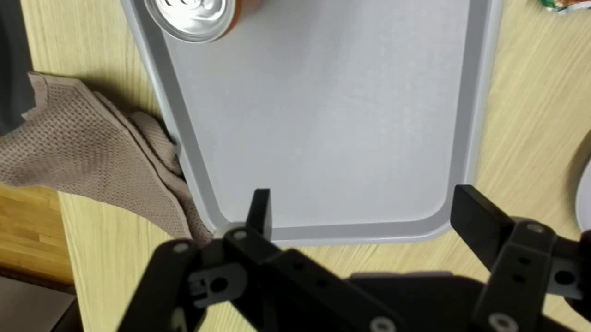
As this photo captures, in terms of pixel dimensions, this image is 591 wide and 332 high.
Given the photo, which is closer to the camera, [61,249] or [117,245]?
[117,245]

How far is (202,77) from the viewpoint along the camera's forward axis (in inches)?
12.84

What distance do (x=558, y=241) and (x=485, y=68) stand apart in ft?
0.705

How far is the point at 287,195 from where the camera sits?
0.395 metres

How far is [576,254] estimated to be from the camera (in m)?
0.107

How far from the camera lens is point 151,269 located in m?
0.095

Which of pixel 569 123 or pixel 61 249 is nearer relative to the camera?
pixel 569 123

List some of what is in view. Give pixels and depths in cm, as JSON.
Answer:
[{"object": "brown textured cloth", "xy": [92, 143], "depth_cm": 32.8}]

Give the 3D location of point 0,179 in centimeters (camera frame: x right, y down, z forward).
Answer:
(-27.4, 1.6, 30.9)

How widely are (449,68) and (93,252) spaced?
50.8cm

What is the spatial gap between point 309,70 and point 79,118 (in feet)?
0.703

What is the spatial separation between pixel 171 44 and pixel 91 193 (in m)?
0.212

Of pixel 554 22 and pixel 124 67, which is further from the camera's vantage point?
pixel 124 67

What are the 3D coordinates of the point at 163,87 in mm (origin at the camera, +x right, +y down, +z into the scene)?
(-128, -71, 320)

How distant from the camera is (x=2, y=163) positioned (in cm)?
30.0

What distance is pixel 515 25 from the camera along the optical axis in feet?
0.932

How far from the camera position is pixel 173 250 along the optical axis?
0.343 ft

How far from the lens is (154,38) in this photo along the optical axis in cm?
30.2
